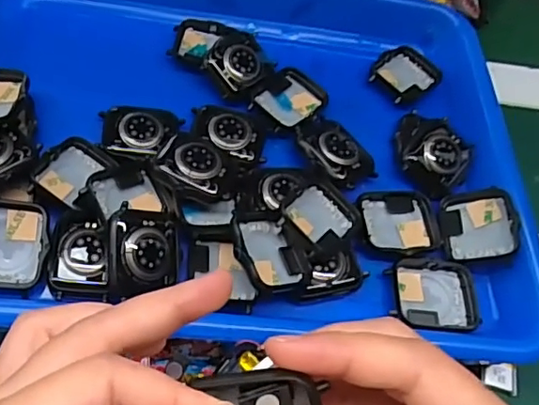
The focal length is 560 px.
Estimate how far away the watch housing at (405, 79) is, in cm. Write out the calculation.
Endpoints: (380, 55), (426, 93)
True size: about 3.9 cm
Apparent size = sqrt((426 - 380)^2 + (93 - 55)^2) = 60 px
Distance = focal length * true size / apparent size = 560 * 3.9 / 60 = 36.4 cm
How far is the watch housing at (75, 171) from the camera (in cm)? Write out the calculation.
Endpoints: (91, 144), (46, 194)
True size: about 3.6 cm
Apparent size = sqrt((91 - 46)^2 + (194 - 144)^2) = 67 px
Distance = focal length * true size / apparent size = 560 * 3.6 / 67 = 30.1 cm
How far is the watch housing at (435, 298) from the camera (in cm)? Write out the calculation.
Endpoints: (394, 294), (474, 294)
True size: about 4.1 cm
Apparent size = 474 - 394 = 80 px
Distance = focal length * true size / apparent size = 560 * 4.1 / 80 = 28.7 cm
